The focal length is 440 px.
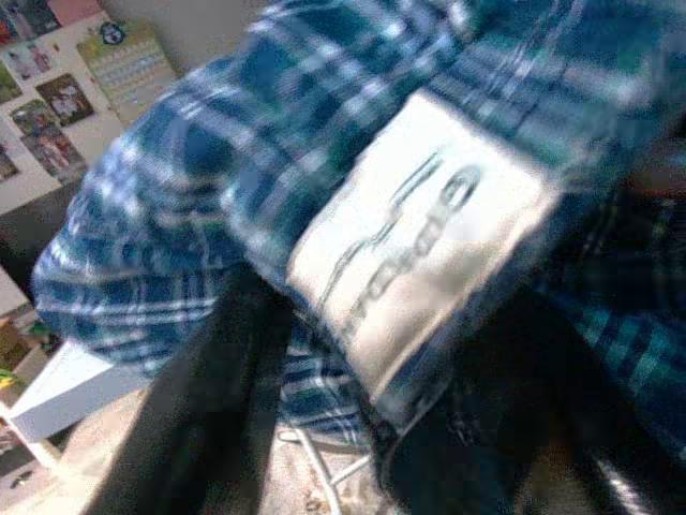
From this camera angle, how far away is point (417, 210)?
0.214ft

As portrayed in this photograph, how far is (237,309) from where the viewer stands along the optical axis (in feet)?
0.226

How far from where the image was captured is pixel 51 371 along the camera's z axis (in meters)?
0.596

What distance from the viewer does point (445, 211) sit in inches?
2.50

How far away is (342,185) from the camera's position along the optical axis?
73mm

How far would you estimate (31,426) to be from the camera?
509 mm

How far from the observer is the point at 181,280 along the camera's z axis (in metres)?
0.101

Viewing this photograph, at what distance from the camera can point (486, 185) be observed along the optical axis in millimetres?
63

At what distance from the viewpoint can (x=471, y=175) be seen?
0.064 metres
